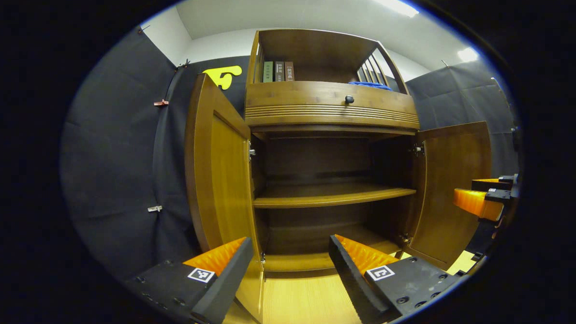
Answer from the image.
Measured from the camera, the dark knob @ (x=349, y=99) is 37.1 centimeters away.
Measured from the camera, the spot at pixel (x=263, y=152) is 64.4 centimeters away.
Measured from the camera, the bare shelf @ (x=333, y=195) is 46.6 centimeters away.
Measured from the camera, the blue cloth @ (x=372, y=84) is 48.2 centimeters away.
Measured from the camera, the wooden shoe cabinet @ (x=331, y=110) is 39.2 centimeters away.
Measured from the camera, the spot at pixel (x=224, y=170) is 20.0 centimeters away.
